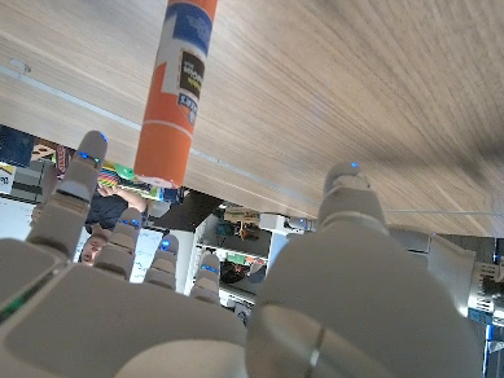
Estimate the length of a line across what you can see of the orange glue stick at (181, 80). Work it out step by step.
Real size ~ 2.5 cm
Edges: (153, 75), (202, 84)
Apparent size = sqrt((202 - 153)**2 + (84 - 75)**2) = 50 px
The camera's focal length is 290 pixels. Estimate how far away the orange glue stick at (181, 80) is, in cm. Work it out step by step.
Distance from the camera = focal length * real size / apparent size = 290 * 2.5 / 50 = 14.5 cm
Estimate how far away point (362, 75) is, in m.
0.202
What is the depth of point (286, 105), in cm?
26.3
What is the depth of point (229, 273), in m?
2.119
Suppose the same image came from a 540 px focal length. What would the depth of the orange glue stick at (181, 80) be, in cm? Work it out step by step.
Distance from the camera = focal length * real size / apparent size = 540 * 2.5 / 50 = 27.0 cm
